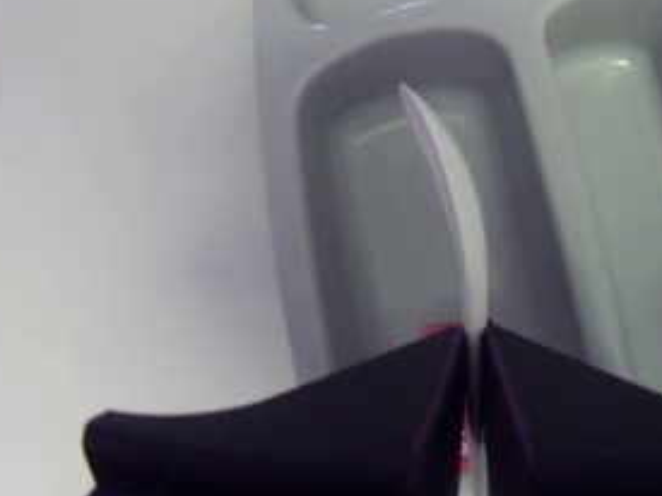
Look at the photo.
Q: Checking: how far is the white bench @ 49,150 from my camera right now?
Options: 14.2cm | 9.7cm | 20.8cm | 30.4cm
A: 20.8cm
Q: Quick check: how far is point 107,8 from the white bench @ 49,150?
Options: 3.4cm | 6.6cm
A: 6.6cm
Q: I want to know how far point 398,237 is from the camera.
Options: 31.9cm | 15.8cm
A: 15.8cm
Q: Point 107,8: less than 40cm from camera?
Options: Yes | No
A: Yes
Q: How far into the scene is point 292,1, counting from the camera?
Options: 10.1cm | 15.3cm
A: 15.3cm
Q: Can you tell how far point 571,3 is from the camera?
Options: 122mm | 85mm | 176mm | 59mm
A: 122mm
